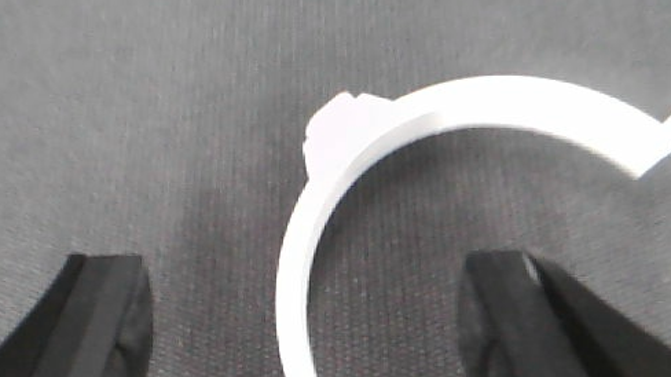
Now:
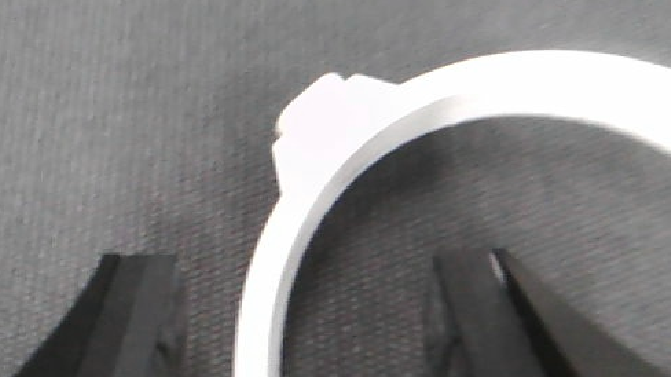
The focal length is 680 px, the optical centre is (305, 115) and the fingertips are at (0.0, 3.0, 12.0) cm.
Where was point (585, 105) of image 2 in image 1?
[534, 118]
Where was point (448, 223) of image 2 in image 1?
[433, 204]
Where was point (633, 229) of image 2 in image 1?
[568, 208]
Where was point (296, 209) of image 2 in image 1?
[316, 196]
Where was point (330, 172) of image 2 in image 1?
[343, 168]
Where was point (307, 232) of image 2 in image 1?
[326, 213]
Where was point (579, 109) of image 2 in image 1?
[530, 121]
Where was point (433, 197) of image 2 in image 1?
[422, 184]
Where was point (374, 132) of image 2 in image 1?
[375, 138]
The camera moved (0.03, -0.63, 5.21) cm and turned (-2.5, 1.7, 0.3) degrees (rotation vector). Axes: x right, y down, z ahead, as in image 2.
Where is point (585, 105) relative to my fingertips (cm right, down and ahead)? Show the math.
Same point in image 1: (534, 118)
Lens distortion: small
Corrected for the turn = (534, 118) rotated by (2.5, -1.7, -0.3) degrees = (512, 87)
Disparity in x = 512 − 585 = -73 px
Pixels from centre = 512 − 305 = 207 px
Depth = (focal length × move right − pixels from centre × move ahead) / disparity = (680 × 0.03 − 207 × 5.21) / (-73) = (20.4 − 1078.47) / (-73) = -1058.07 / (-73) = 14.5 cm
Right of the camera = (x − centre x) × depth / focal length = (585 − 305) × 14.5 / 680 = 6.0 cm
Down from the camera = (y − centre y) × depth / focal length = (105 − 115) × 14.5 / 680 = -0.2 cm
From the fingertips = (right, down, depth) − fingertips = (6.0, -0.2, 14.5) − (0.0, 3.0, 12.0) = (6.0, -3.2, 2.5) cm
Would the fingertips close on that exact spot? no
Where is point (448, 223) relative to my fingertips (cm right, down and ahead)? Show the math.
Same point in image 1: (433, 204)
Lens distortion: small
Corrected for the turn = (433, 204) rotated by (2.5, -1.7, -0.3) degrees = (412, 173)
Disparity in y = 173 − 223 = -50 px
Pixels from centre = 173 − 115 = 58 px
Depth = (focal length × move down − pixels from centre × move ahead) / disparity = (680 × (-0.63) − 58 × 5.21) / (-50) = (-428.4 − 302.18) / (-50) = -730.58 / (-50) = 14.6 cm
Right of the camera = (x − centre x) × depth / focal length = (448 − 305) × 14.6 / 680 = 3.1 cm
Down from the camera = (y − centre y) × depth / focal length = (223 − 115) × 14.6 / 680 = 2.3 cm
From the fingertips = (right, down, depth) − fingertips = (3.1, 2.3, 14.6) − (0.0, 3.0, 12.0) = (3.1, -0.7, 2.6) cm
Would the fingertips close on that exact spot? no
